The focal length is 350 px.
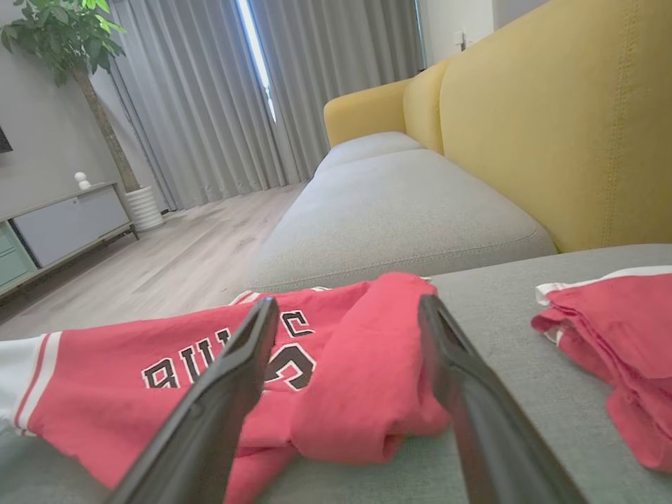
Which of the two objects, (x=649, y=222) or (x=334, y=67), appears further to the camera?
(x=334, y=67)

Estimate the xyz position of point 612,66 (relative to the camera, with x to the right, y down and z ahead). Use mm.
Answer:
(343, -230, 424)

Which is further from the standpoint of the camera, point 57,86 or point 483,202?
point 57,86

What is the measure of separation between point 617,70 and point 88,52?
346.2 centimetres

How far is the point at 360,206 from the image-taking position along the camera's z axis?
781 millimetres

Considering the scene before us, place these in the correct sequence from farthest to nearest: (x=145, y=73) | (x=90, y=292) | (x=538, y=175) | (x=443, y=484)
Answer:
(x=145, y=73) > (x=90, y=292) > (x=538, y=175) > (x=443, y=484)

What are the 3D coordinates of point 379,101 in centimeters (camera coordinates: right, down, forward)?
(31.7, -108.4, 257.8)

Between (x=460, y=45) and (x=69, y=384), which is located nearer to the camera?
(x=69, y=384)

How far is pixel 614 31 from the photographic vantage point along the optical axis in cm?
41.8

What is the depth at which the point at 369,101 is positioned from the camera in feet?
8.519

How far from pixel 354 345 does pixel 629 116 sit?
1.564ft

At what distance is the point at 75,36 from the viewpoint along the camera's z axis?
266.3cm

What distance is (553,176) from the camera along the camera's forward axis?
56.6cm

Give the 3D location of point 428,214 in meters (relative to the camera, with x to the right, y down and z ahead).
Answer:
(0.172, -0.069, 0.647)

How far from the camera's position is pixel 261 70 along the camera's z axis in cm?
339.3

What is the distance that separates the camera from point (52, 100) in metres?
2.783

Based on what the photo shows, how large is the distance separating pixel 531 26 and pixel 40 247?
2.573 meters

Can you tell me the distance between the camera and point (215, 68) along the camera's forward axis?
3.416m

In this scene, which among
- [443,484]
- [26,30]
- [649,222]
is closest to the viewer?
[443,484]

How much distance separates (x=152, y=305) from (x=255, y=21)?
2.891 meters

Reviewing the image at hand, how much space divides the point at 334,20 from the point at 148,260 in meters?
2.615

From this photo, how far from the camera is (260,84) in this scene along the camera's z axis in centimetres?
343.8

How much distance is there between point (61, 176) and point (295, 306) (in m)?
3.246
